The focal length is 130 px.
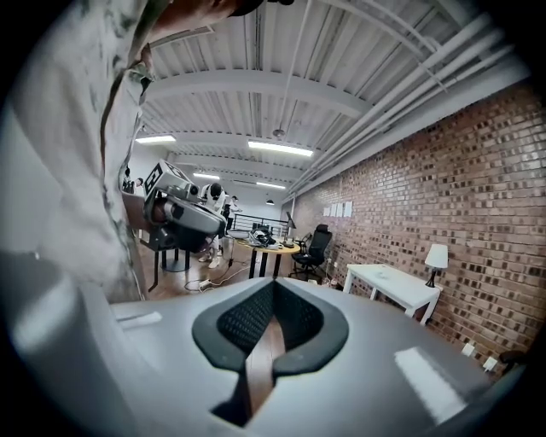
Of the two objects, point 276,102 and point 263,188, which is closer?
point 276,102

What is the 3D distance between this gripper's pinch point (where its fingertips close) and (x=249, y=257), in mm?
3254

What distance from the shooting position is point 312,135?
240.3 centimetres

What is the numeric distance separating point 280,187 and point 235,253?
10.060 feet

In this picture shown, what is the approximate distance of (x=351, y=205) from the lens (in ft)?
7.126

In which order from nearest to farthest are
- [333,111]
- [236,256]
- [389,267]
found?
[389,267]
[333,111]
[236,256]

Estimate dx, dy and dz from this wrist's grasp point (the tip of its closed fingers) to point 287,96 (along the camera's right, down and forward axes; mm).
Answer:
(158, -1535, 1149)

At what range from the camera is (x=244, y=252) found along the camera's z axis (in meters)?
3.476

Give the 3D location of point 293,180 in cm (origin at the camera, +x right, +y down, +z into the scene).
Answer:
(76.7, -141.1, 506.7)

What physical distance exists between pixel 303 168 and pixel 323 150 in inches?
56.82

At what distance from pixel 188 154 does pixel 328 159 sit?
15.835 feet

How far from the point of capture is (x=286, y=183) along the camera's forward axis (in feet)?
17.279

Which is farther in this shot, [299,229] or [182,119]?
[299,229]

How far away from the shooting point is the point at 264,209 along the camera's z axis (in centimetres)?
548.8

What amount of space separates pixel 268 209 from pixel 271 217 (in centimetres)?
36.6

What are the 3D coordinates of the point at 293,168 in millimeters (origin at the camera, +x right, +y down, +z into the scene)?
(676, -1669, 4404)

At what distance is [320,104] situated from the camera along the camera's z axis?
1.306 m

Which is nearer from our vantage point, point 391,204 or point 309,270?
point 391,204

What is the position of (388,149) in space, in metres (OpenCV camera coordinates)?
(1.595, -0.922, 1.340)

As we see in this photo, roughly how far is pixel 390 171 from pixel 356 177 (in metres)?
0.769

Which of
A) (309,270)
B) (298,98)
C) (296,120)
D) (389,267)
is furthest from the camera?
(309,270)

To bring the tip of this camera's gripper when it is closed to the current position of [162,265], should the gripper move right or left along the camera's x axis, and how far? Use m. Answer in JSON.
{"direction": "left", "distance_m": 1.910}

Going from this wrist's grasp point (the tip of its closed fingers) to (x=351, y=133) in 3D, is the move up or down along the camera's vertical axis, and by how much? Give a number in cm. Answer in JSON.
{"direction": "up", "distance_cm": 125.4}

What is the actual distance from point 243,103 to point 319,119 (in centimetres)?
135.1

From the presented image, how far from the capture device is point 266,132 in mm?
2586

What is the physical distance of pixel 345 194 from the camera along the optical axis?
7.888ft

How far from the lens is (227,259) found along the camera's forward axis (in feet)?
8.922
